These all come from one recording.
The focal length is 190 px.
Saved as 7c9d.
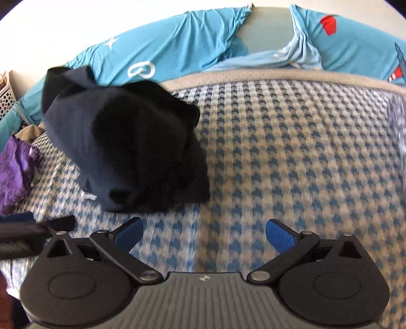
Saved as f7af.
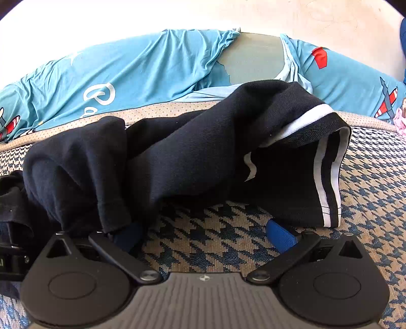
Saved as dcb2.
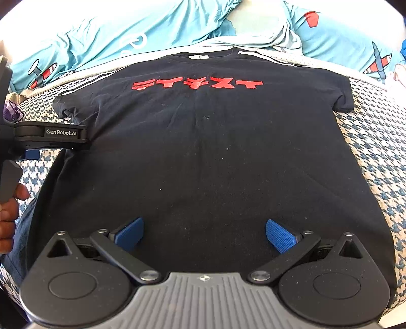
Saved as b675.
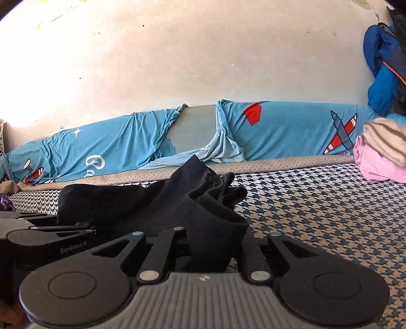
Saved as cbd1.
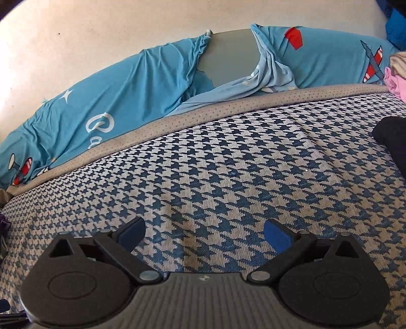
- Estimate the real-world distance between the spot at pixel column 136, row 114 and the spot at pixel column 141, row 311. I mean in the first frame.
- 14.9 cm
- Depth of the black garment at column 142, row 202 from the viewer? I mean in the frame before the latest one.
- 20.9 cm
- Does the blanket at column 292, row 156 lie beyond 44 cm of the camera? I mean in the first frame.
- no
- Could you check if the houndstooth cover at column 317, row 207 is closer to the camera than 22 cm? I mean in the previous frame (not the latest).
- no
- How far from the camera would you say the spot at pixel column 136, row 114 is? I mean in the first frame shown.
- 15.1 cm
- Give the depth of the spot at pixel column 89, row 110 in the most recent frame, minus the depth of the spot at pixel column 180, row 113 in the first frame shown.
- 14.5 cm
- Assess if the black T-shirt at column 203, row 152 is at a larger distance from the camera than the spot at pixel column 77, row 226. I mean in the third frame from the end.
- yes
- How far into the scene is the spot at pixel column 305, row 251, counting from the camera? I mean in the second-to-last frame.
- 7.0 cm
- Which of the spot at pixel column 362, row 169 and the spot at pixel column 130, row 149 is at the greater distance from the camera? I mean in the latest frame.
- the spot at pixel column 130, row 149
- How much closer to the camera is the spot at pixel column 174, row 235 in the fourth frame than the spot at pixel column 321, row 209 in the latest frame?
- 7.3 cm
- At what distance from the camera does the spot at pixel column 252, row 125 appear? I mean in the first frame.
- 28.6 cm
